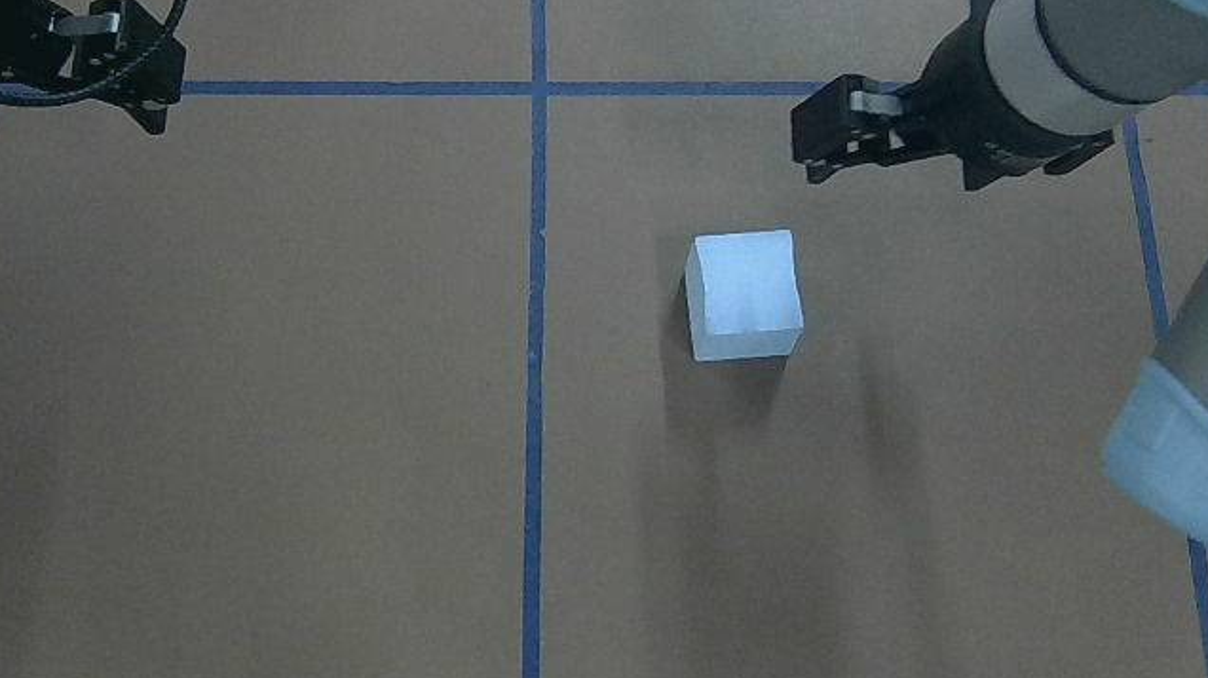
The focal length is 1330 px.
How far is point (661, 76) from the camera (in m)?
0.90
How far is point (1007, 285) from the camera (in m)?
0.85
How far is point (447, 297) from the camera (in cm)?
84.9
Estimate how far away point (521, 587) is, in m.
0.78
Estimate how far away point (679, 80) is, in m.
0.90
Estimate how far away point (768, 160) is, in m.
0.89
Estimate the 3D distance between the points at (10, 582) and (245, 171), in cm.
28.8
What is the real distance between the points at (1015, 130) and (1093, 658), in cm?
36.9
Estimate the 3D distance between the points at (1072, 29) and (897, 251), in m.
0.36
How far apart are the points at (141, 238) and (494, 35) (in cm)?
27.1
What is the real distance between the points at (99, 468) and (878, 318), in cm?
49.0
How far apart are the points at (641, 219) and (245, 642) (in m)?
0.35
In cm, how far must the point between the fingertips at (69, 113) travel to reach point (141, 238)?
19.9
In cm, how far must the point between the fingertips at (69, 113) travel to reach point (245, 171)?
21.0
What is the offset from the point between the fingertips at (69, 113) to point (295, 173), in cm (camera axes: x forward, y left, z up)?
20.4, -7.2, -1.9
